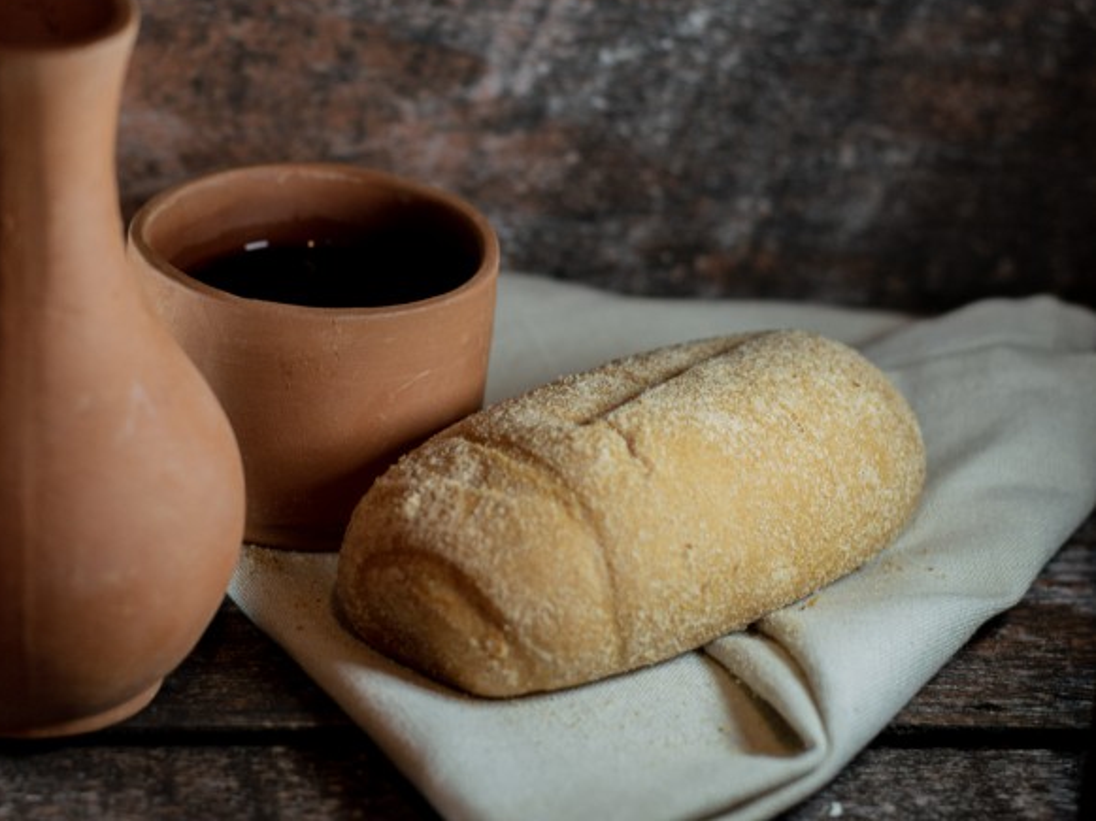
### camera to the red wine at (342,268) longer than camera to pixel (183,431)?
yep

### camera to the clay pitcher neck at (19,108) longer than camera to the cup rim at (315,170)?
nope

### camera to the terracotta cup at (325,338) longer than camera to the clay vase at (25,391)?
yep

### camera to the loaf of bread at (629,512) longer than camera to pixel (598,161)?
nope

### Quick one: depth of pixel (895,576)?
around 765 millimetres

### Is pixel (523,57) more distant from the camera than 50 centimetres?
yep

